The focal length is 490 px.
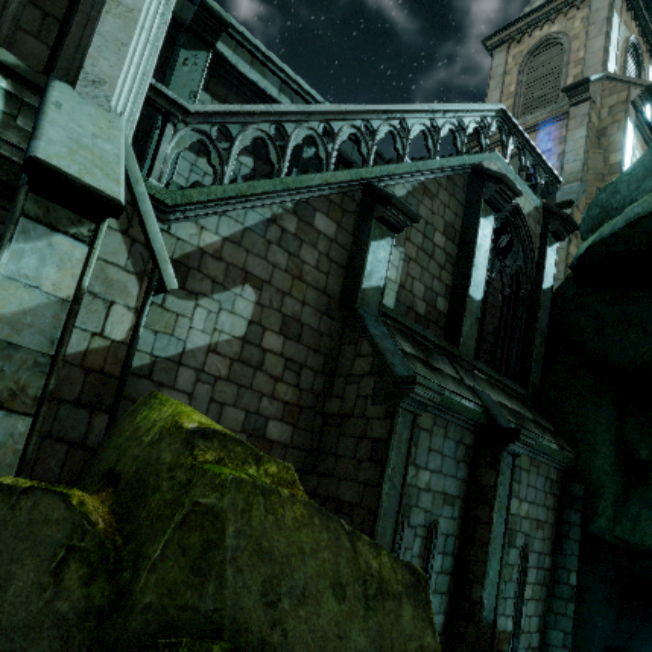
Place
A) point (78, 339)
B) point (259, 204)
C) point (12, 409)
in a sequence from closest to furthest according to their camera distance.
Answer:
point (12, 409)
point (78, 339)
point (259, 204)

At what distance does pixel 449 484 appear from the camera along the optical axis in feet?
28.7

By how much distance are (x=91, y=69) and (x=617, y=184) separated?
35.4 ft

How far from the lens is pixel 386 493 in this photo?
6754 mm

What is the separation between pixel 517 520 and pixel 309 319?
20.9 ft

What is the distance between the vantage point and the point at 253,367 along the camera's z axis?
23.9ft

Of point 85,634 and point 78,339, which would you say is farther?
point 78,339

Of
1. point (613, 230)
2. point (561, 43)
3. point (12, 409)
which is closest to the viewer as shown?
point (12, 409)

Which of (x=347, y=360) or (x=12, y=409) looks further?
(x=347, y=360)

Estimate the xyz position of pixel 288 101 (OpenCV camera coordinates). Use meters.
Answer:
(-0.92, -4.99, 11.53)

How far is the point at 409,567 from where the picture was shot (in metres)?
3.35

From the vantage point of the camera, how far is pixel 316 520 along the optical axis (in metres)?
3.04

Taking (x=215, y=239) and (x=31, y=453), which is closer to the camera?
(x=31, y=453)

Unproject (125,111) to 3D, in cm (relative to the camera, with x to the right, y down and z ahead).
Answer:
(-225, -236, 548)

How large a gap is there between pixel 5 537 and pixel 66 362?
253 centimetres

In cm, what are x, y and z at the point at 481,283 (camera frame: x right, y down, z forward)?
(332, -87, 1125)

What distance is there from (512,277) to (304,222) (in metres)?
7.85

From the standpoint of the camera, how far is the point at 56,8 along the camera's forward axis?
526 cm

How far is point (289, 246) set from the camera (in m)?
8.06

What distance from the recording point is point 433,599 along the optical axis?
26.8ft

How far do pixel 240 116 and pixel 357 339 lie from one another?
383 cm

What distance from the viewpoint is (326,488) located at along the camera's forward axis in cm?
736

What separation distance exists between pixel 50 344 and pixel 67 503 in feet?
5.28
